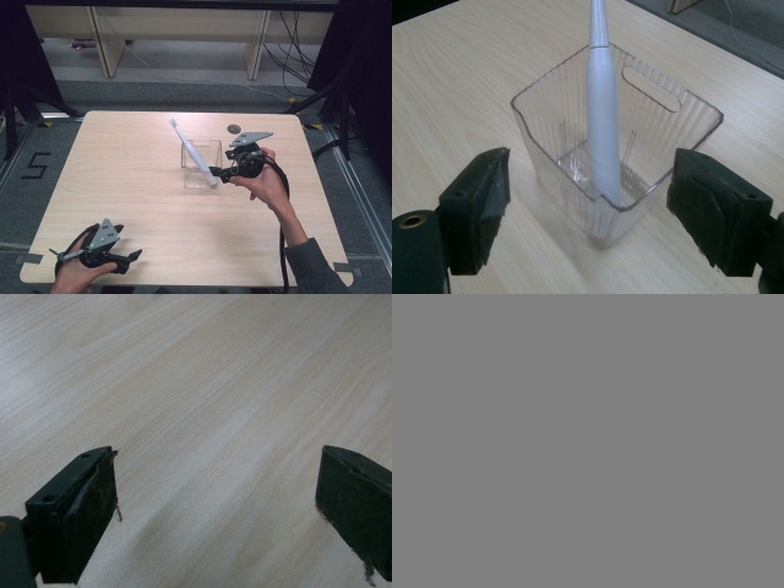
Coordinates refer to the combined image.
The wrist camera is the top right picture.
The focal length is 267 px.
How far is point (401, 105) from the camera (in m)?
0.331
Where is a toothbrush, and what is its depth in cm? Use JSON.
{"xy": [602, 110], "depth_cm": 19.6}
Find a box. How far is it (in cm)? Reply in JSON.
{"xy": [651, 134], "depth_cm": 22.4}
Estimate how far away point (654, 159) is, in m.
0.240
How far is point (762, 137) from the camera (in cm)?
29.4
